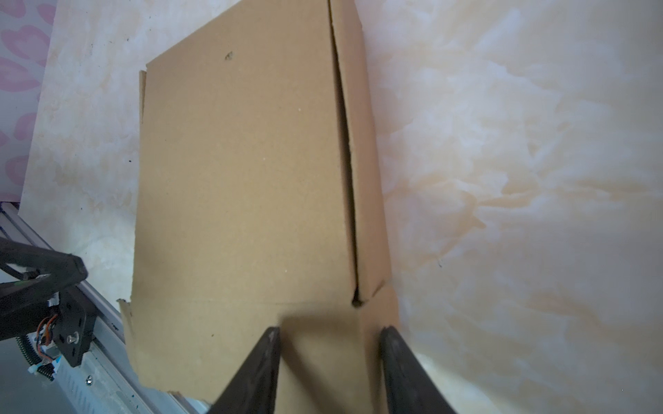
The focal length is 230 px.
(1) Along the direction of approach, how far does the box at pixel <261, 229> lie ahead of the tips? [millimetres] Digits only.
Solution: 29
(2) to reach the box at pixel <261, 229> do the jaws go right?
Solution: No.
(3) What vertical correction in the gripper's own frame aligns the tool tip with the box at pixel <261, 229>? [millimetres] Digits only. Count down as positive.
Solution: -32
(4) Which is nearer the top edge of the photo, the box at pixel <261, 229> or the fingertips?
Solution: The box at pixel <261, 229>.
